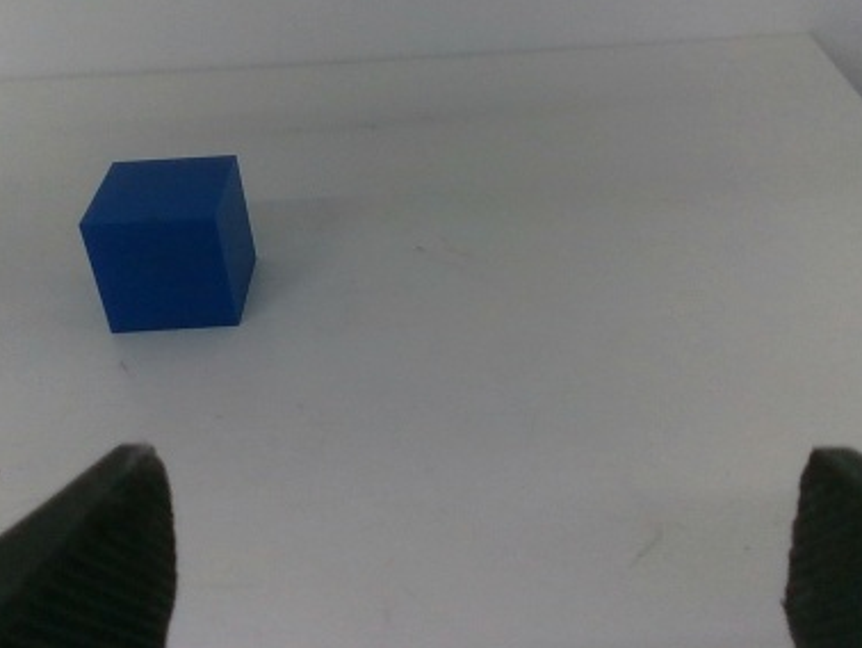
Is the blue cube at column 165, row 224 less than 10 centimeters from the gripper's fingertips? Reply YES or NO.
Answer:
NO
